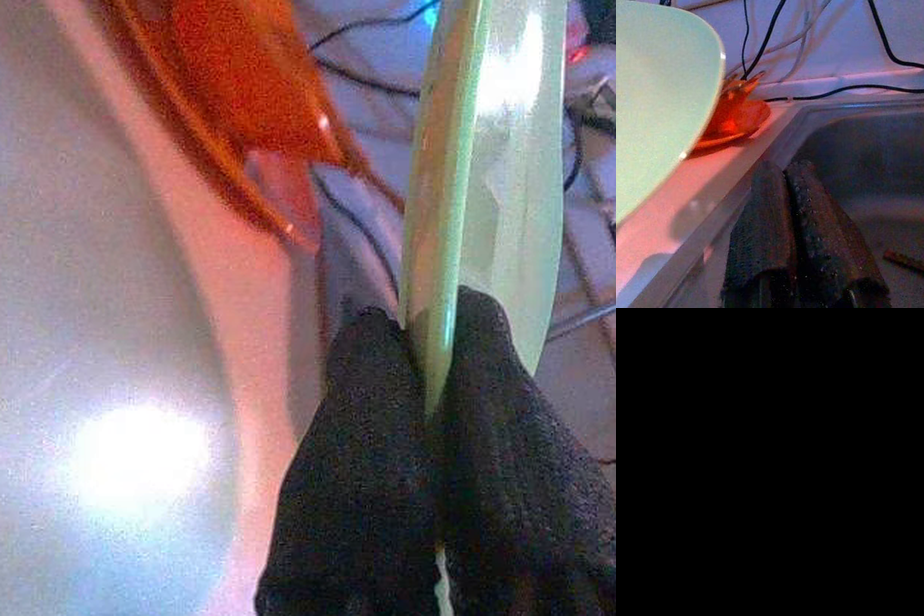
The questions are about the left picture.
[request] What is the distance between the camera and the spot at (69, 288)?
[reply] 17.9 centimetres, roughly.
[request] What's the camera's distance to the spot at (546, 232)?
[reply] Depth: 20.4 centimetres.
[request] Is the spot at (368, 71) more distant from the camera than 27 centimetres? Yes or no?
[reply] yes
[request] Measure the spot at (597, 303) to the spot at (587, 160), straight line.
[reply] Approximately 15.2 centimetres.
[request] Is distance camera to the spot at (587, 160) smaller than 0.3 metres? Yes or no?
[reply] no
